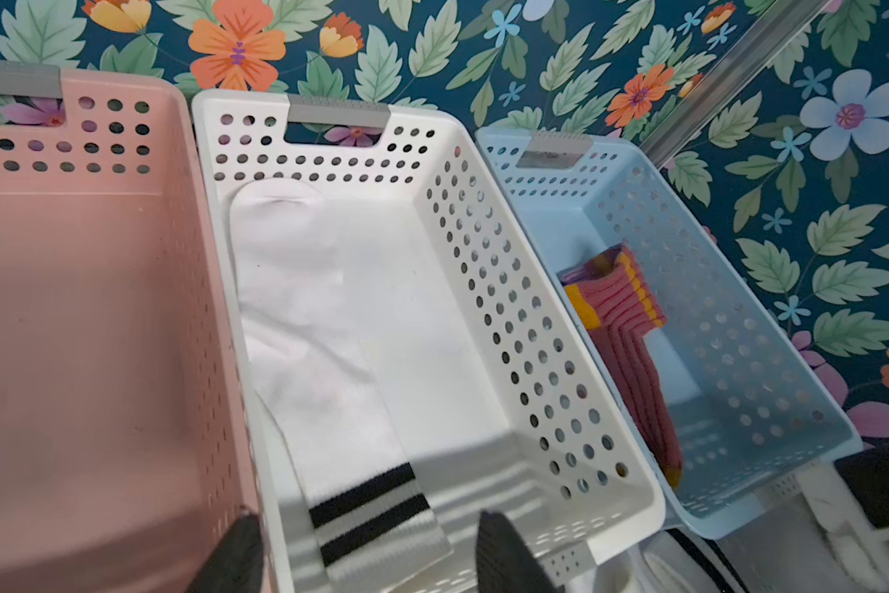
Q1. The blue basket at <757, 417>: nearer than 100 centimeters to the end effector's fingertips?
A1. yes

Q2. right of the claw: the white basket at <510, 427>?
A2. yes

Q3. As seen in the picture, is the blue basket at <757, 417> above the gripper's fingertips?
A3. yes

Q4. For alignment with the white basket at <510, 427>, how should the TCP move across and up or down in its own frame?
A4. right 9.5 centimeters, then down 16.9 centimeters

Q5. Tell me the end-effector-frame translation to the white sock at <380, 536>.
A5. right 0.1 centimeters, then down 16.3 centimeters, then forward 11.6 centimeters

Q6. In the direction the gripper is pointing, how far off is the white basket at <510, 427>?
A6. 19.9 centimeters

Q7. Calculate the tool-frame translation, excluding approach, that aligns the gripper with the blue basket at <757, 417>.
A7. right 31.8 centimeters, then down 20.4 centimeters

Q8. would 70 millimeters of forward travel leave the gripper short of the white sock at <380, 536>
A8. yes

